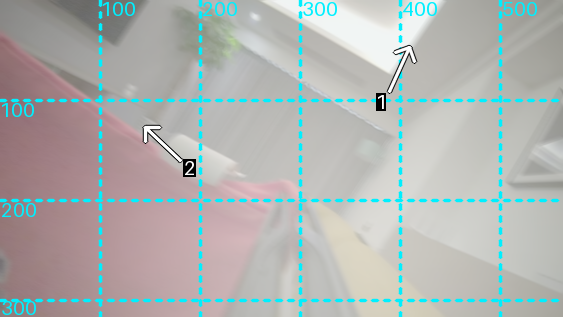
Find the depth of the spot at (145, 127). 2.89 m.
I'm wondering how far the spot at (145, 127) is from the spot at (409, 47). 2.93 m.
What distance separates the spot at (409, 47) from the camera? 2.16 m.
